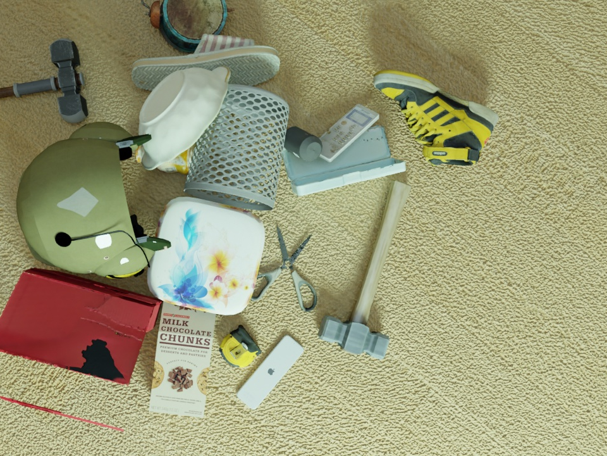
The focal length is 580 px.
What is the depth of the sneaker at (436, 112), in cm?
103.6
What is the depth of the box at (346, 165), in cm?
104.3
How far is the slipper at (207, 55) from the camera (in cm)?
103.0
